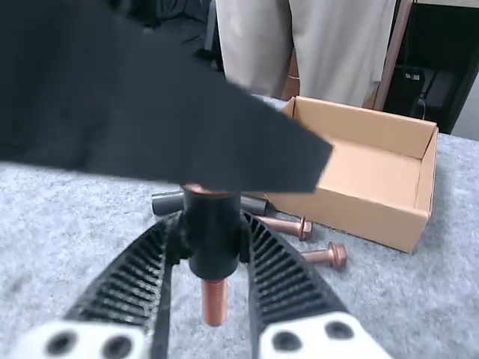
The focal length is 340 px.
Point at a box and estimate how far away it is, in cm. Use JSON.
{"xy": [356, 185], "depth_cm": 33.0}
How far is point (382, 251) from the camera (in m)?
0.264
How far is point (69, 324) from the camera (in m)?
0.077
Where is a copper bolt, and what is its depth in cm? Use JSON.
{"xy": [213, 289], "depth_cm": 13.6}
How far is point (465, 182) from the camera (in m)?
0.332
